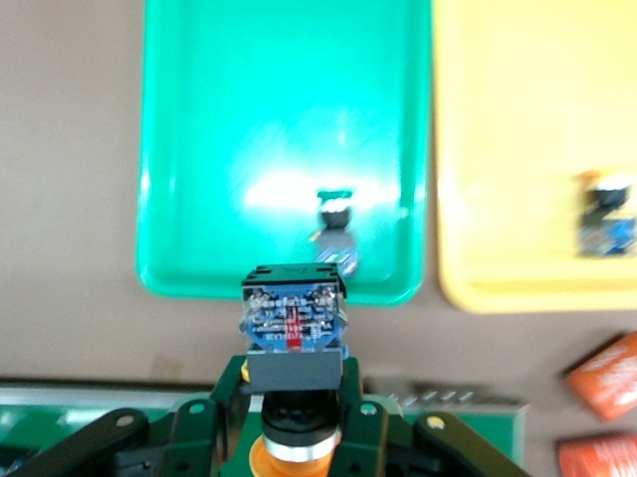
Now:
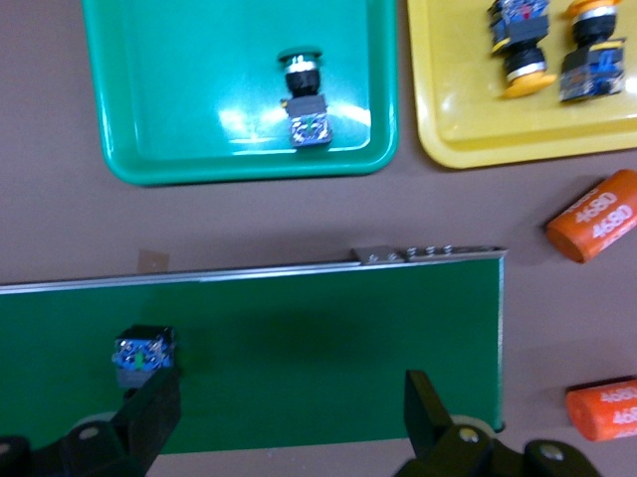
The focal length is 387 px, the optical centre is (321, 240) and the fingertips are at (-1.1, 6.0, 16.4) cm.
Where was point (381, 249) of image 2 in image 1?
[398, 382]
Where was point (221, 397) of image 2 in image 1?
out of view
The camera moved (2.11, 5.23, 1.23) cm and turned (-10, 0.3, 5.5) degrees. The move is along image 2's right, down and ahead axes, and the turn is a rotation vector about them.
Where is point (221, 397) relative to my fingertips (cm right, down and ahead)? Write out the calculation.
Same point in image 1: out of view, so can't triangulate
Depth ~ 31.3 cm
Right of the camera ~ -8.1 cm
Down from the camera ~ 12.9 cm
Offset = (right, down, depth) - fingertips = (-8.1, 12.9, 31.3) - (-1.1, 6.0, 16.4) = (-7.0, 6.9, 14.9) cm
Between the fingers? no
